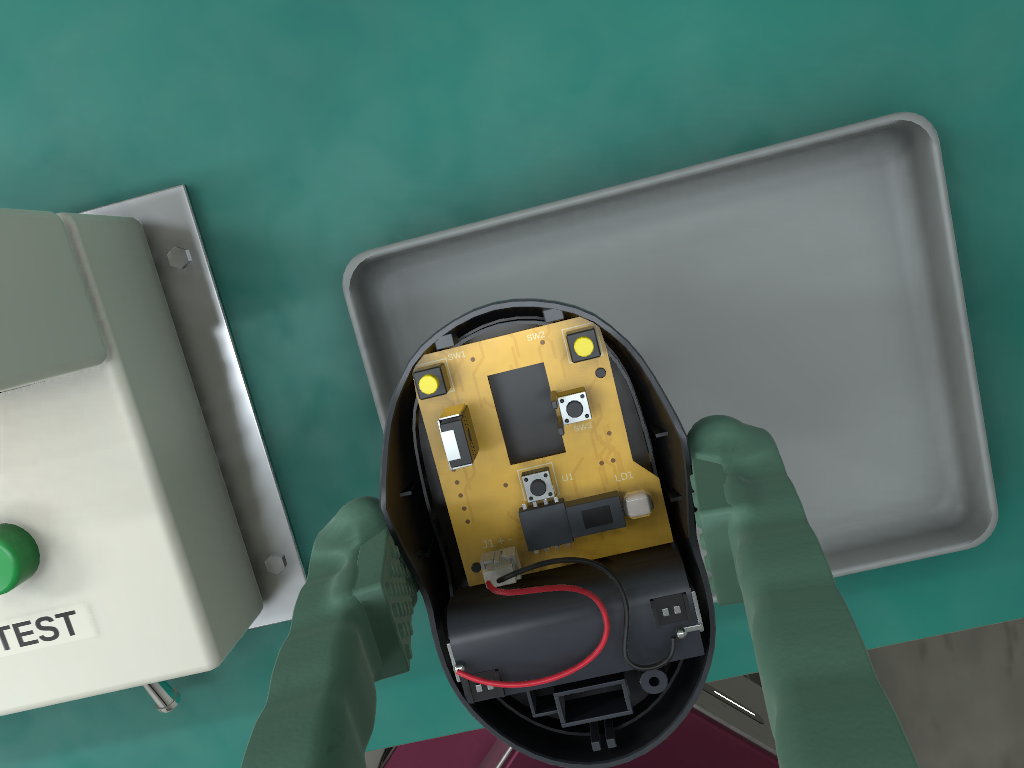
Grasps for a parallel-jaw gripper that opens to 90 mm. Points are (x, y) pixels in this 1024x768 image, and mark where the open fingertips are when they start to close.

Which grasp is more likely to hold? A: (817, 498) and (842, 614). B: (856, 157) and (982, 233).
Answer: A

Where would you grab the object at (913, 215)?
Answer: [[612, 155], [629, 231]]

